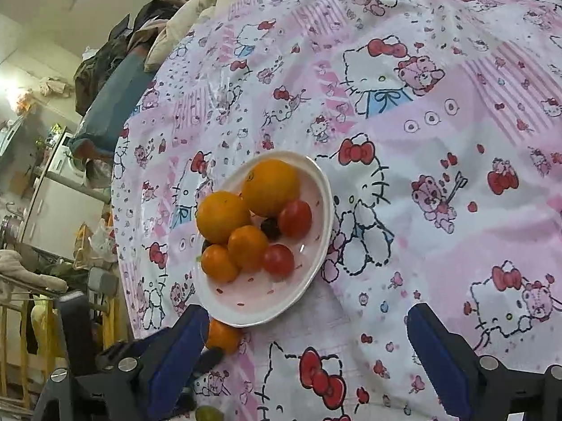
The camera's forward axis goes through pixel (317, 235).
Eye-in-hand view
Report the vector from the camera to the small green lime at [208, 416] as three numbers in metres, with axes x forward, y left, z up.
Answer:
(0.237, 0.108, -0.199)
